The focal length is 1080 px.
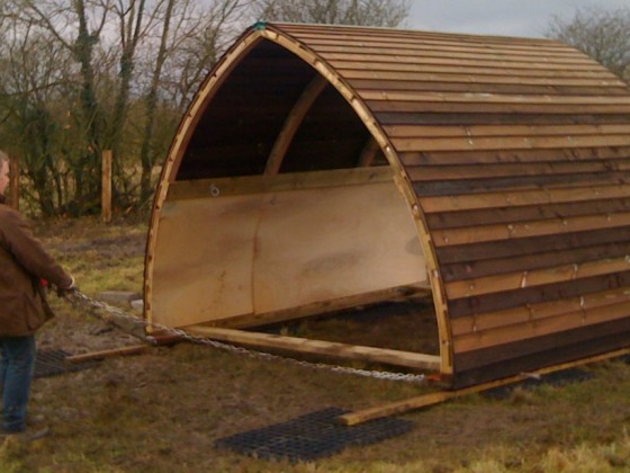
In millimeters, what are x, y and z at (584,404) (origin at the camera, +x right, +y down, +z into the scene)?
(1768, 1106, 7259)

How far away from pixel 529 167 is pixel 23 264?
13.2 ft

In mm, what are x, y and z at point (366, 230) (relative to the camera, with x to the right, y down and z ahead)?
(546, -66, 11667)

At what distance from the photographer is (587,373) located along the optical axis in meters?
8.12

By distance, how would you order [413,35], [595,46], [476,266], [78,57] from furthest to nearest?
[595,46] → [78,57] → [413,35] → [476,266]

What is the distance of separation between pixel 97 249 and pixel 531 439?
12.3 m

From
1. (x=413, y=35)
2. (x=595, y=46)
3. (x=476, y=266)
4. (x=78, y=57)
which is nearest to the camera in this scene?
(x=476, y=266)

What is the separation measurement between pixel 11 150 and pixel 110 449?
52.1 feet

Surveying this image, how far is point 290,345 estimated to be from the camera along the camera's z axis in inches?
342

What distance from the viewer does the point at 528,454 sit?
5932 millimetres

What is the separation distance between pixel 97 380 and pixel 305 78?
11.5ft

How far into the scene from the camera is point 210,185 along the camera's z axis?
9920 mm

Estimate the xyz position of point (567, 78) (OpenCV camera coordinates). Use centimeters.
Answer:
(227, -142, 994)

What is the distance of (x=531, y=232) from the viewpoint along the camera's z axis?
26.5 feet

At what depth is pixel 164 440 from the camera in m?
6.59

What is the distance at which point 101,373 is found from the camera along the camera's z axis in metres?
8.53

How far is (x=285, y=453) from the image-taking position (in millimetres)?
6267

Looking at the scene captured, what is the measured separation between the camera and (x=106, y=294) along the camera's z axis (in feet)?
40.1

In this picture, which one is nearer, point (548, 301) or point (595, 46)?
point (548, 301)

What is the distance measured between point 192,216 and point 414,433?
12.6 ft

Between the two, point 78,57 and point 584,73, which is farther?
point 78,57

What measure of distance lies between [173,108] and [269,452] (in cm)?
1912

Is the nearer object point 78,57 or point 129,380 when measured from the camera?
point 129,380
